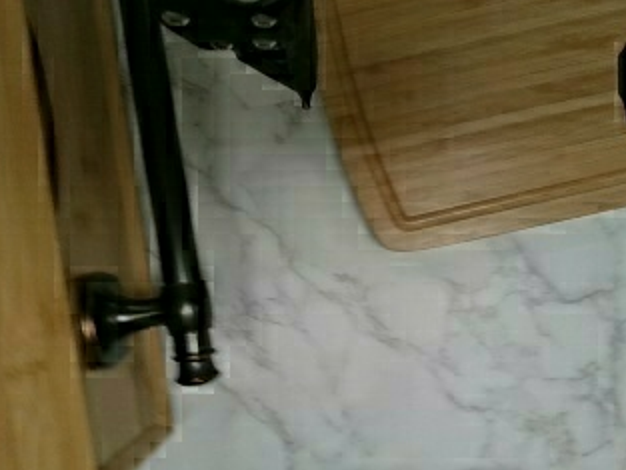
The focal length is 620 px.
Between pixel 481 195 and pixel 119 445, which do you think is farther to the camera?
pixel 481 195

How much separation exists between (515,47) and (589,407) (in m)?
0.248

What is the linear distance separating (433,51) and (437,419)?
25.0 cm

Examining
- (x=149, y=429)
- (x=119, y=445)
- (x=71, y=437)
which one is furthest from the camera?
(x=149, y=429)

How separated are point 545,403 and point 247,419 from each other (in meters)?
0.206

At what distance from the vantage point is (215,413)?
43.7cm

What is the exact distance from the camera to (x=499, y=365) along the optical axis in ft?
1.380

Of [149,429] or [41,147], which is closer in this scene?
[41,147]

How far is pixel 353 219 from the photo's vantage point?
430 mm

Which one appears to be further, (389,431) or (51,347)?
(389,431)

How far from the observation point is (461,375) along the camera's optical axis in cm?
42.3

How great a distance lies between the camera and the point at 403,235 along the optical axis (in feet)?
1.347

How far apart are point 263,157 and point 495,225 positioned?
16.7cm

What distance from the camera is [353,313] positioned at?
43.0cm

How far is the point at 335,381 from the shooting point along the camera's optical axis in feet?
1.414

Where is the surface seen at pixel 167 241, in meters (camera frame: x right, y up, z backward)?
(-0.081, -0.003, -0.349)

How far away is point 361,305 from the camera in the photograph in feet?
1.411

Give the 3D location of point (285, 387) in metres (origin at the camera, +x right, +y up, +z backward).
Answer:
(-0.019, -0.106, -0.434)

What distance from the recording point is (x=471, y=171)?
40.6 cm

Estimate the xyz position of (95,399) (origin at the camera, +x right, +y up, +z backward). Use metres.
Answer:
(-0.112, -0.085, -0.327)

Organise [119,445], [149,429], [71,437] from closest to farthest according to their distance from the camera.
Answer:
[71,437], [119,445], [149,429]

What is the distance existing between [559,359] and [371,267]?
0.143 metres

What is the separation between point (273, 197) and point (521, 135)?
174 mm
